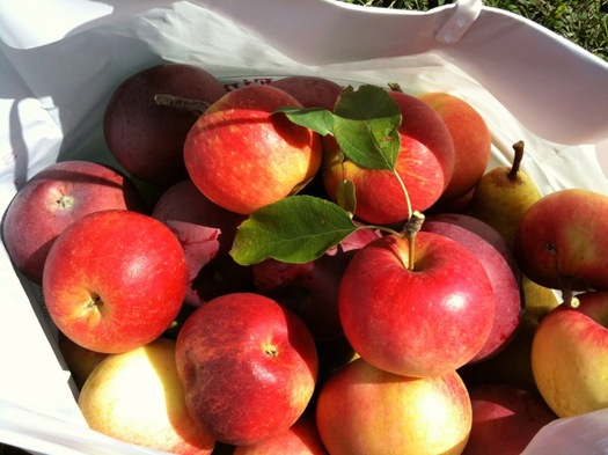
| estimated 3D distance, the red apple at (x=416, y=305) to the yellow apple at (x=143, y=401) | 5.9 inches |
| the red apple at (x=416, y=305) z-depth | 17.3 inches |
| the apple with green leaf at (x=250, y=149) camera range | 18.8 inches |
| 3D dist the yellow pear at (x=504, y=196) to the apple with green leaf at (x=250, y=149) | 7.0 inches |
